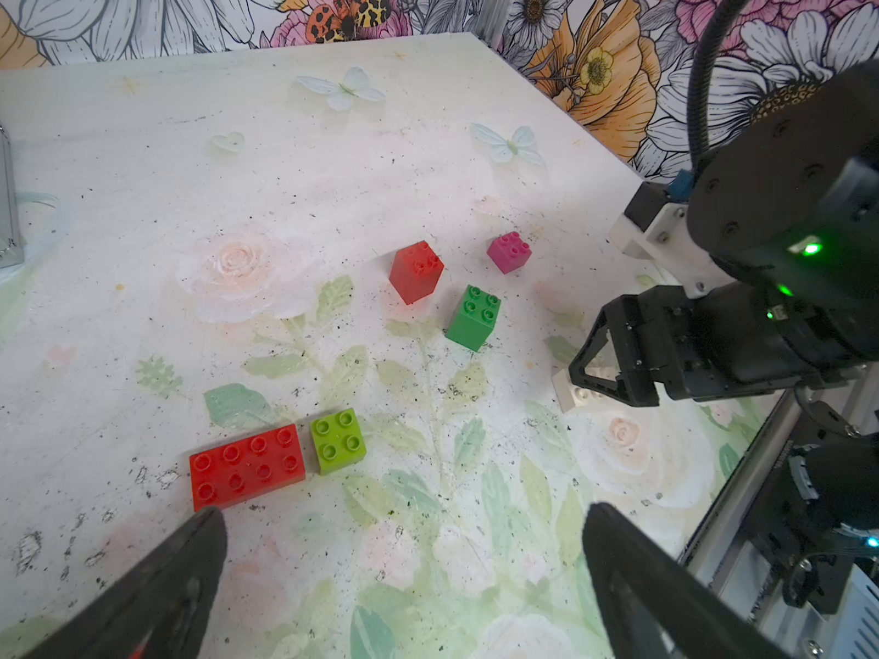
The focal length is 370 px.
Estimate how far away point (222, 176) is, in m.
0.37
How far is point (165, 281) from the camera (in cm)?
29.8
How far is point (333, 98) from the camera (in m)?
0.49
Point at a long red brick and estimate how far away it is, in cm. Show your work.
Location: (249, 464)
Edges: (237, 441), (255, 497)
Apparent size = sqrt((255 - 237)^2 + (497 - 441)^2) = 59 px
Actual size ≈ 3.4 cm
Distance from the camera = focal length * actual size / apparent size = 370 * 3.4 / 59 = 21.3 cm
